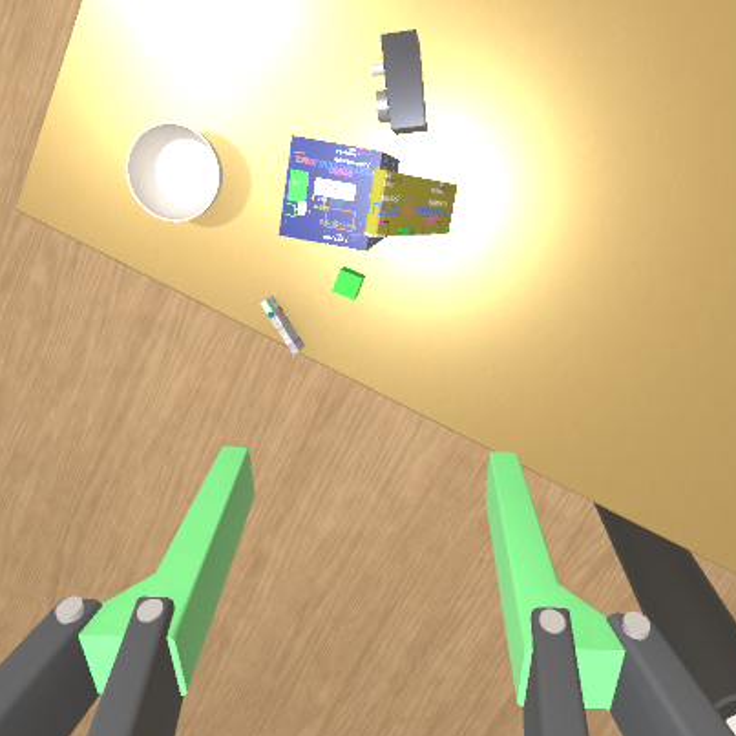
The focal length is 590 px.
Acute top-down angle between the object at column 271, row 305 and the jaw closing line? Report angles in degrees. 58
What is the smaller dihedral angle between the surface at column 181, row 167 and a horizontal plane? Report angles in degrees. 0
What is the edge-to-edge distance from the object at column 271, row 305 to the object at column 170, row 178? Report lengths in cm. 9
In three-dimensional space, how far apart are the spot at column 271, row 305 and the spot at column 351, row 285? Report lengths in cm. 7
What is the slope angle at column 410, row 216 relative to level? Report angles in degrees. 71
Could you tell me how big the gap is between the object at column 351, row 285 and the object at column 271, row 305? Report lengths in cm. 5
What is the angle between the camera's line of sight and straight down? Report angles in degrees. 19
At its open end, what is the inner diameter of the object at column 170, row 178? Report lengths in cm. 8
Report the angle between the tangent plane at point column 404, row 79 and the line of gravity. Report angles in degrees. 90
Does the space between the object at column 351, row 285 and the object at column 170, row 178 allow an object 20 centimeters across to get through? no
